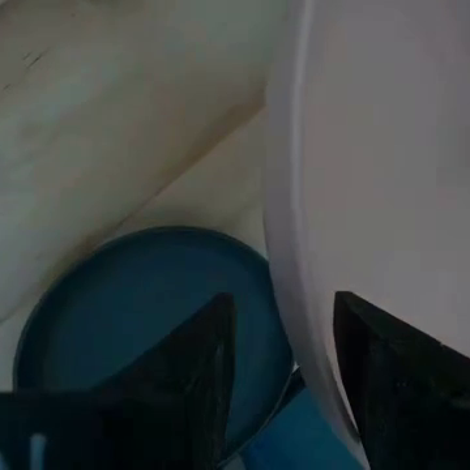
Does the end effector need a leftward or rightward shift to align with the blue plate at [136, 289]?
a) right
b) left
b)
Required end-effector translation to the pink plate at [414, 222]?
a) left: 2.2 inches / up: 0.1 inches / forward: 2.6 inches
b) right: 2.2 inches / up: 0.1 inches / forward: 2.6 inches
b)
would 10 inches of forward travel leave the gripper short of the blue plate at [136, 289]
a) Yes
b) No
b)
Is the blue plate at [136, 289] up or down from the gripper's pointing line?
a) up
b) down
b)
